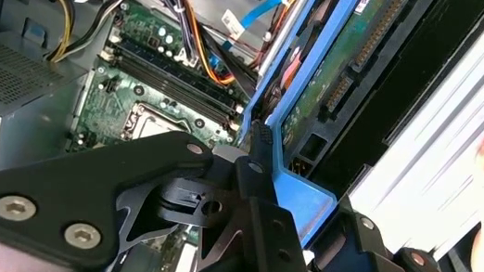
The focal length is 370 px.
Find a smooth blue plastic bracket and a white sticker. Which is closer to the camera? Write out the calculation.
Smooth blue plastic bracket: at (310, 203), depth ≈ 13.3 cm
White sticker: at (232, 22), depth ≈ 33.2 cm
Comparison: 13.3 < 33.2
Closer: smooth blue plastic bracket
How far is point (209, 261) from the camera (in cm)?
10.5
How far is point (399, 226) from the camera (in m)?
0.508
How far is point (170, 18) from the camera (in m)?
0.373
